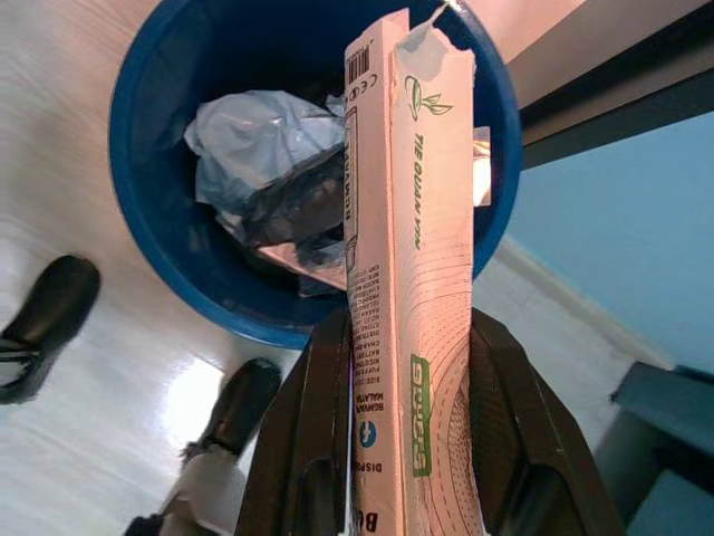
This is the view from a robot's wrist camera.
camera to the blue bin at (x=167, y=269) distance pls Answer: Approx. 28.4 cm.
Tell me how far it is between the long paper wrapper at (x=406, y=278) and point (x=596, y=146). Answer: Approx. 27.9 cm.
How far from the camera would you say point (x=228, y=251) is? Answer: Approx. 42.9 cm.
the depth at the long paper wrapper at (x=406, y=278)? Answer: Approx. 8.6 cm.
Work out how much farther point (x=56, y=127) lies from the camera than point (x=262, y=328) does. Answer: Approx. 20.4 cm.
